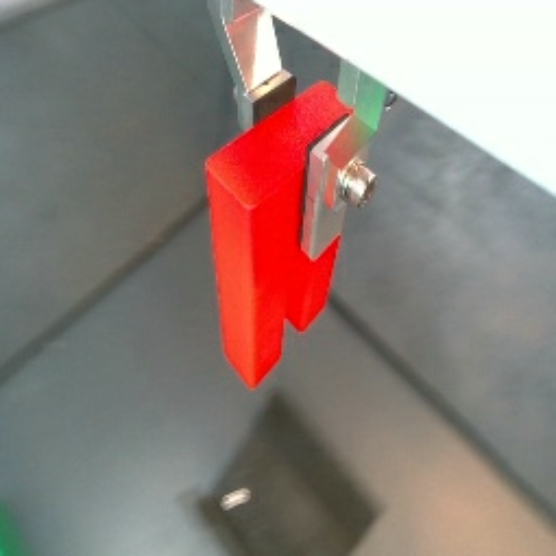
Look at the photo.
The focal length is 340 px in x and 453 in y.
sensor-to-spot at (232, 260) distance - 139 millimeters.
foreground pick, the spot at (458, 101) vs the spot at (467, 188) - The spot at (458, 101).
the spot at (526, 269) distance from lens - 328 millimeters.
